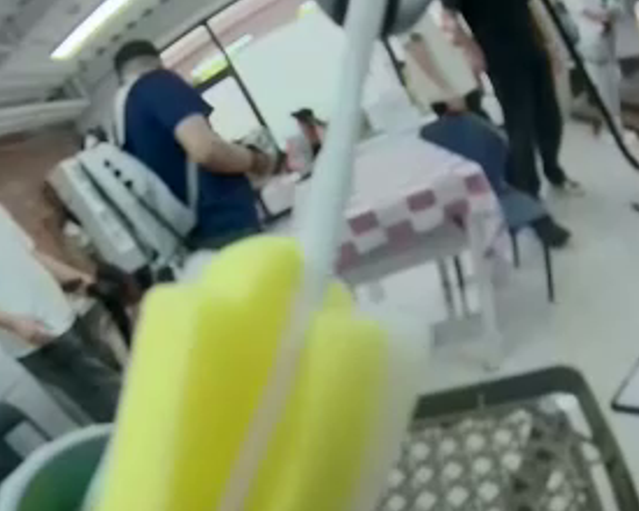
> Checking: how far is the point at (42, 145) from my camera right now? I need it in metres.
The point at (42, 145) sits about 3.09 m away.
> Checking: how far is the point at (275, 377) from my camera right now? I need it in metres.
The point at (275, 377) sits about 0.07 m away.
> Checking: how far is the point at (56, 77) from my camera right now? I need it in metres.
The point at (56, 77) sits about 3.16 m away.
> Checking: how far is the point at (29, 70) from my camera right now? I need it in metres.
The point at (29, 70) sits about 2.56 m away.
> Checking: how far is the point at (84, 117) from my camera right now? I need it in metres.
The point at (84, 117) sits about 3.72 m away.
